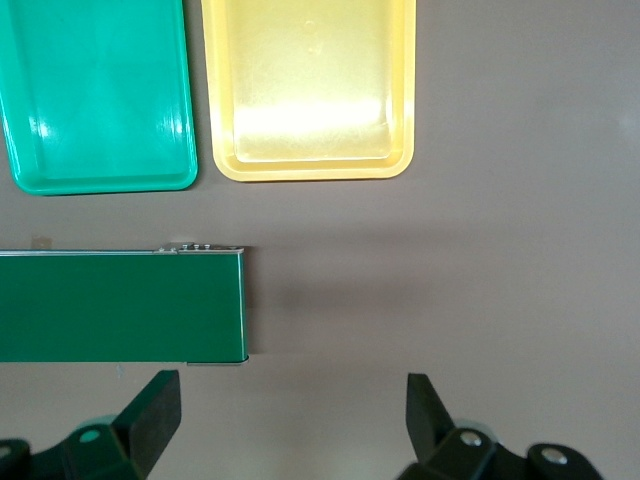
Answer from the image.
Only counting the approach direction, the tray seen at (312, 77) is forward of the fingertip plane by 381 mm.
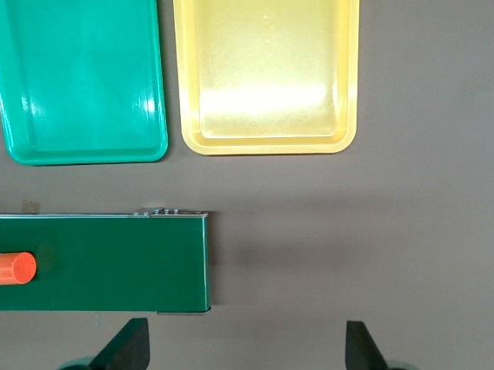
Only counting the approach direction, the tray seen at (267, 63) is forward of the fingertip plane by 380 mm.
